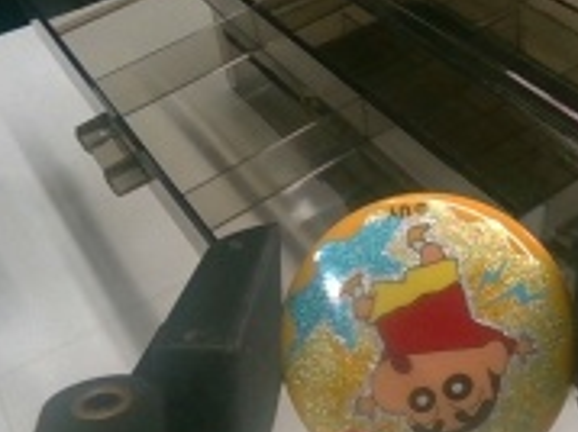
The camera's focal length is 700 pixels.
which farther pixel (x=456, y=336) vs pixel (x=405, y=27) = pixel (x=405, y=27)
camera proximity pixel (x=156, y=256) vs pixel (x=27, y=72) = pixel (x=156, y=256)
pixel (x=550, y=375) z-depth (millimetres) = 82
pixel (x=172, y=130) to pixel (x=321, y=417) depth separation (millimetres) = 274
direct distance pixel (x=456, y=336)–pixel (x=156, y=256) (millimetres) = 231
